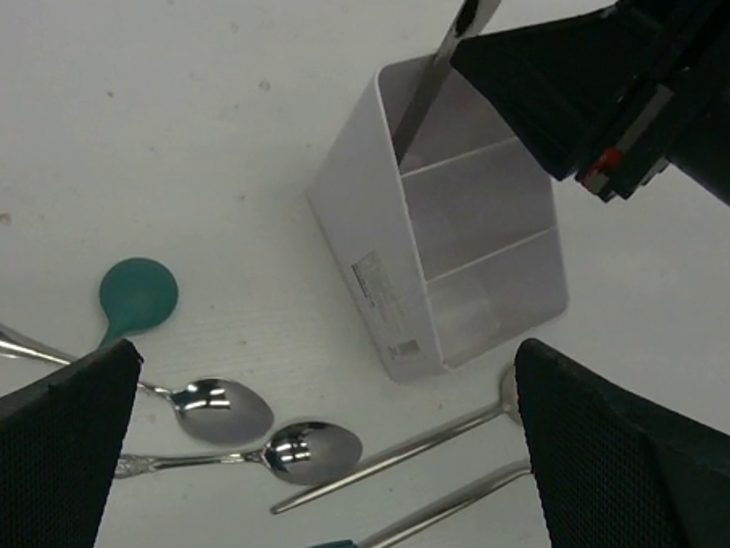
> What's the range from the camera to the box at pixel (384, 269)?
1. 718 millimeters
2. 337 millimeters
2.
> Okay, the knife at pixel (472, 10) versus pixel (47, 186): which one's closer to the camera?
1. pixel (47, 186)
2. the knife at pixel (472, 10)
2.
> Let me know the depth of pixel (508, 355).
1. 194 millimeters
2. 131 millimeters
3. 427 millimeters
4. 288 millimeters
3.
